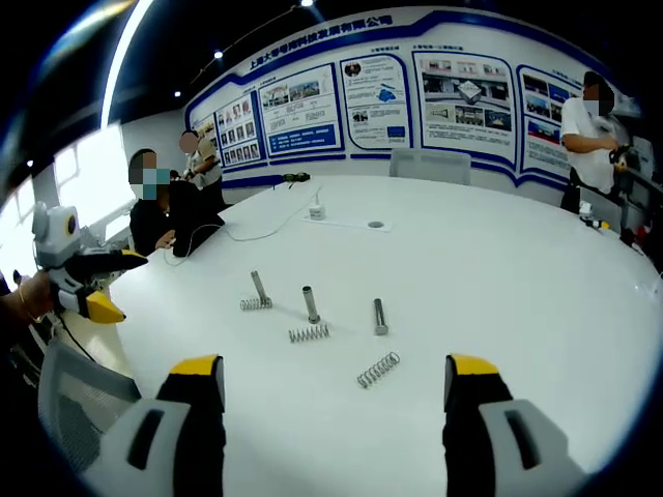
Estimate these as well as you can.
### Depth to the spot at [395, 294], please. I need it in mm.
324 mm

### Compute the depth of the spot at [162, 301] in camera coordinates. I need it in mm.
355 mm

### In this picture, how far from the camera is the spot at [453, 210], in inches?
23 in

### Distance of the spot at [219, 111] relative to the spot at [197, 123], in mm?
874 mm

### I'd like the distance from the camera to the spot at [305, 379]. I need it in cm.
22 cm

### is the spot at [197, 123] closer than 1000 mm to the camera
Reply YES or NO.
NO

